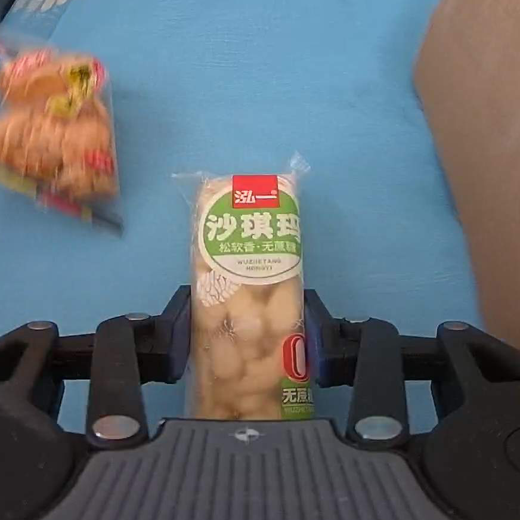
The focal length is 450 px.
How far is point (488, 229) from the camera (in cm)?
16.5
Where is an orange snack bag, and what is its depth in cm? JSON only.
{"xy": [46, 134], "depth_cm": 17.4}
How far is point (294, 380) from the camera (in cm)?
11.2
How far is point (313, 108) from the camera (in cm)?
22.4
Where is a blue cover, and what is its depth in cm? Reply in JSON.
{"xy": [283, 81], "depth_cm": 23.6}
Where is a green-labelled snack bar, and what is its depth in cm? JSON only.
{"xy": [250, 290], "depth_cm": 12.4}
